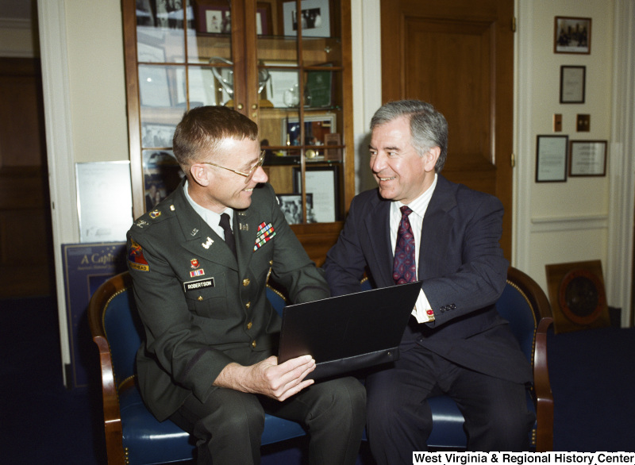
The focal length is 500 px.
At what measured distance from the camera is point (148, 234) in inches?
62.5

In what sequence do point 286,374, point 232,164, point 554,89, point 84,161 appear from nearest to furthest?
point 286,374 → point 232,164 → point 84,161 → point 554,89

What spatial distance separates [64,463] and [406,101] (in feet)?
6.83

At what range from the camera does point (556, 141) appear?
365 centimetres

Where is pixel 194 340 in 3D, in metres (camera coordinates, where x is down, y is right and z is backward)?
(0.35, -0.39, -1.61)

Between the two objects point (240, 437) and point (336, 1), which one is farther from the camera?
point (336, 1)

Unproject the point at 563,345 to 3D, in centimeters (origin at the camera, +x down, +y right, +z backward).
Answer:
(78, 170, -345)

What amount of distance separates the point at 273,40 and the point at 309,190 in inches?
35.9

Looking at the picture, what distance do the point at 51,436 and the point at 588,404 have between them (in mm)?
2671

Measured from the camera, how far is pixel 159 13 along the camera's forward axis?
2781mm

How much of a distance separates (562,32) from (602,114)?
689mm

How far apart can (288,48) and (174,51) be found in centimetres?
66

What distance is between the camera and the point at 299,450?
2223mm

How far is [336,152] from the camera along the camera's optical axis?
3061mm

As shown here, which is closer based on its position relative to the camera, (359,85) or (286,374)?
(286,374)

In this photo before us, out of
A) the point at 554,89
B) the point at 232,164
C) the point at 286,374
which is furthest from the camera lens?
the point at 554,89

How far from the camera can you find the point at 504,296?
2020 mm

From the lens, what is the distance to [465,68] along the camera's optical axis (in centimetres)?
338

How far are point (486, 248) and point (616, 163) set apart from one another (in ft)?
8.68

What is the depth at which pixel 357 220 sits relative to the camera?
205 cm

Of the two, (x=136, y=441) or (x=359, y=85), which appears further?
(x=359, y=85)

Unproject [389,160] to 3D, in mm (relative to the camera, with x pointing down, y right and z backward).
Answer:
(-267, 267, -1857)

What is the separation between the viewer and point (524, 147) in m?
3.57
